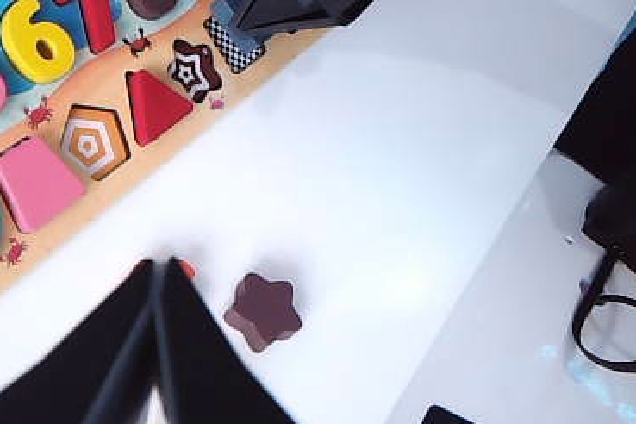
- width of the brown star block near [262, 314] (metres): 0.034
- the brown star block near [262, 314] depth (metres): 0.366
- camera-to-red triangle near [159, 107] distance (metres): 0.403
